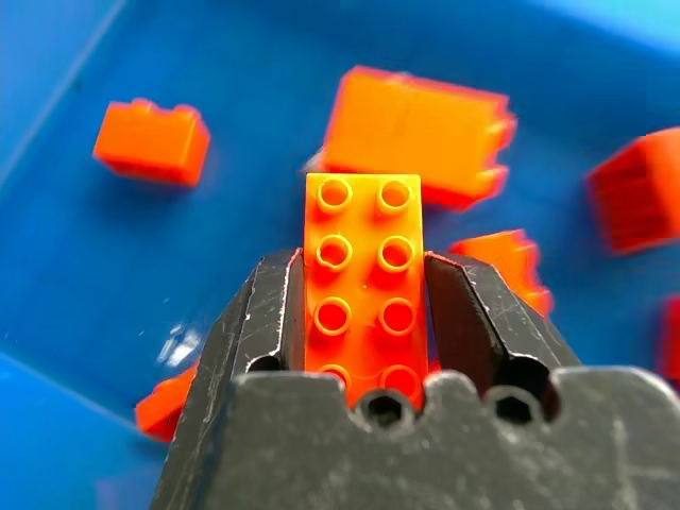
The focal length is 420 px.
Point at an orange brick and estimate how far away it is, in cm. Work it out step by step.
Location: (147, 142)
Edges: (146, 178), (157, 107)
Span in the image = √((157 - 146)² + (178 - 107)²) = 72 px
Actual span ≈ 2.6 cm
Depth = focal length × actual span / span in the image = 420 × 2.6 / 72 = 15.2 cm
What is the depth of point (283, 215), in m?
0.155
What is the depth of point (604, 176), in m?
0.148
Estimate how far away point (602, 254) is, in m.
0.153
